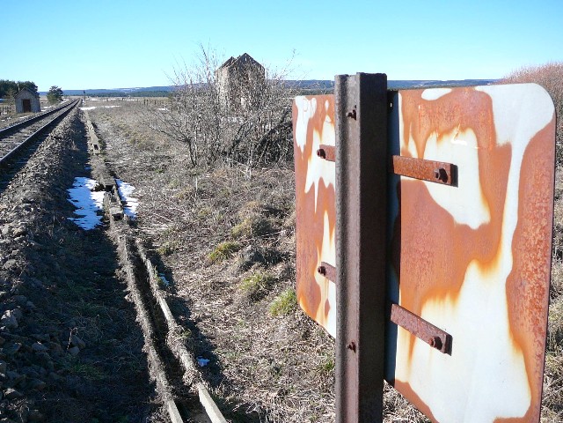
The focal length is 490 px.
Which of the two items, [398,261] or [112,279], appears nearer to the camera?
[398,261]

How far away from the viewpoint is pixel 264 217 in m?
8.59

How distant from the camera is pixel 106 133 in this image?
3234cm

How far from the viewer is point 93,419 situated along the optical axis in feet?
13.3

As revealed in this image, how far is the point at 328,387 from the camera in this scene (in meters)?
4.14

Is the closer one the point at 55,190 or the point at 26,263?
the point at 26,263

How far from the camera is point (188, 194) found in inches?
434

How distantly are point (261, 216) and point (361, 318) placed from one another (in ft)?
23.7

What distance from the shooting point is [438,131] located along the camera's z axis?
115 centimetres

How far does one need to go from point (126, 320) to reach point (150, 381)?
1.46 metres

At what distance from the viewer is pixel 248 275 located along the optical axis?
21.7 feet

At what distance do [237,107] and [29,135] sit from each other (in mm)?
20223

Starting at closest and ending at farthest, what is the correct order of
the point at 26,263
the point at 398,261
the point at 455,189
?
the point at 455,189, the point at 398,261, the point at 26,263

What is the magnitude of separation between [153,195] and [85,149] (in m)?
13.6

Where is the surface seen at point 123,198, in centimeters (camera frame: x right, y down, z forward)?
(-386, -31, 1209)

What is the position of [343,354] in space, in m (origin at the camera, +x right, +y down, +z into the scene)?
(0.18, 0.41, 1.43)

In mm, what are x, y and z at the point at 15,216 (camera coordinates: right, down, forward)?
(-4718, 86, 8773)

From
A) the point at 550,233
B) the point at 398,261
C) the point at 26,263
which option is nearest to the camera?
the point at 550,233

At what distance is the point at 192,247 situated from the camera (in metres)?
8.11

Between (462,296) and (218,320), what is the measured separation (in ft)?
16.1

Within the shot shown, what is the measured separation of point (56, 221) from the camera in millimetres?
9344

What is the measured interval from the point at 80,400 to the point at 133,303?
209 centimetres

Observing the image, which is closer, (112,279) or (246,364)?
(246,364)
